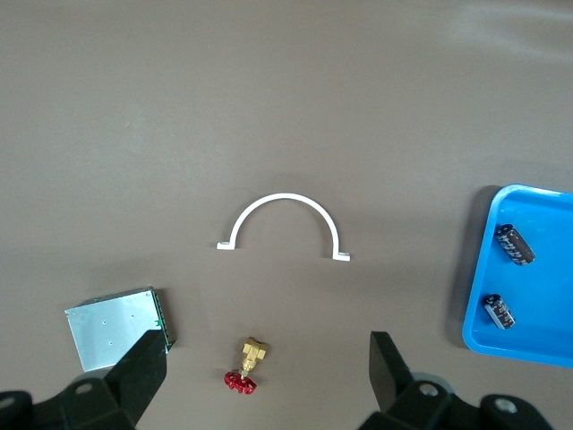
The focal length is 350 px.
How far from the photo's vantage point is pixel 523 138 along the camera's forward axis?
1.736 feet

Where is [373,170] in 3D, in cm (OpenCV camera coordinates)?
(12.8, -7.3, 52.8)

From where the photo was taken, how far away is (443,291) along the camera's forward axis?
550mm

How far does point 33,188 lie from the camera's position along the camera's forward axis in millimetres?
518

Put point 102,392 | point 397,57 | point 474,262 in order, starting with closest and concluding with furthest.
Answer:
1. point 102,392
2. point 397,57
3. point 474,262

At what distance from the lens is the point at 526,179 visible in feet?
1.758

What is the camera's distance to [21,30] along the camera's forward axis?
0.496 m

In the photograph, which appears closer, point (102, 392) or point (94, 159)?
point (102, 392)

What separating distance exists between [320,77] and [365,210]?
0.211 meters

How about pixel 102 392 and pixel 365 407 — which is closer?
pixel 102 392

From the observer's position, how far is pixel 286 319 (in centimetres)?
54.8

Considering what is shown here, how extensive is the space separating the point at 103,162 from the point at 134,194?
66mm

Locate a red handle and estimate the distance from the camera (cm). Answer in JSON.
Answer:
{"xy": [241, 383], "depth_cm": 51.9}

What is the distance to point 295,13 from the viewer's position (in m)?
0.504

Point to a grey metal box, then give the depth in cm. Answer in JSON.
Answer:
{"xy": [120, 328], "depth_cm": 50.4}

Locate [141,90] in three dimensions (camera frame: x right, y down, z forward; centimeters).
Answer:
(-21.8, -18.9, 50.9)

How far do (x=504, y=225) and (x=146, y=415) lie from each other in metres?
0.641

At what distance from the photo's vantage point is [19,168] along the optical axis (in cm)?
51.5

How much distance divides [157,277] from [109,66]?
1.051ft
